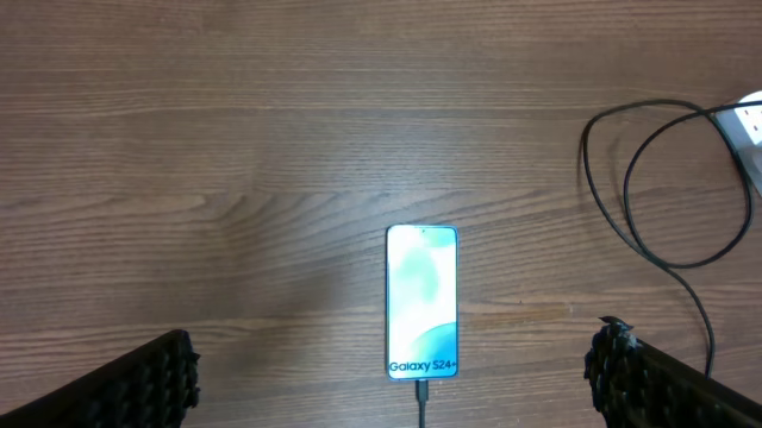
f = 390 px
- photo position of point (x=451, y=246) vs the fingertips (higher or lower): higher
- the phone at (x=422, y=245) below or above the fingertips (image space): above
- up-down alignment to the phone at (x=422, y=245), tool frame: down: 13.6cm
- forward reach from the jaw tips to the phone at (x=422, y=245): 28.1cm
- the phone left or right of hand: right
